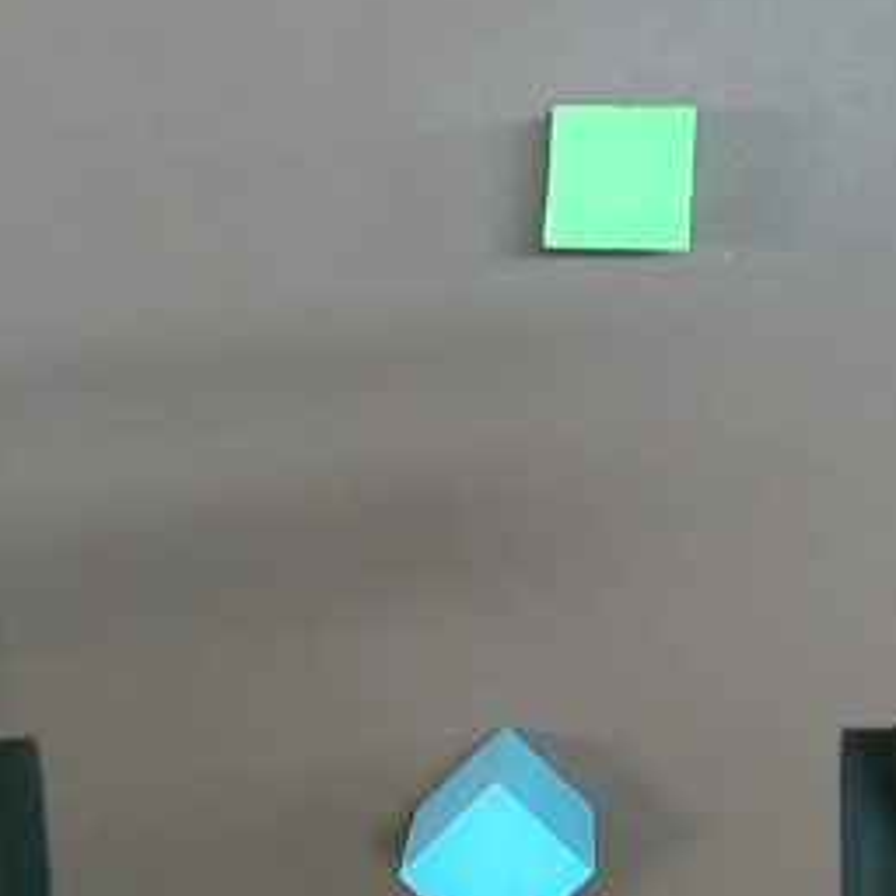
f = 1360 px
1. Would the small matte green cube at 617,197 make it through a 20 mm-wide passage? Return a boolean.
False
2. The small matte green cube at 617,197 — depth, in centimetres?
The small matte green cube at 617,197 sits about 55.4 cm away.
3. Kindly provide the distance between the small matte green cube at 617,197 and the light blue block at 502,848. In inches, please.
Roughly 11.1 in in a straight line.
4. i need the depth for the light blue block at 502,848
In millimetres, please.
It's roughly 575 mm from the lens.
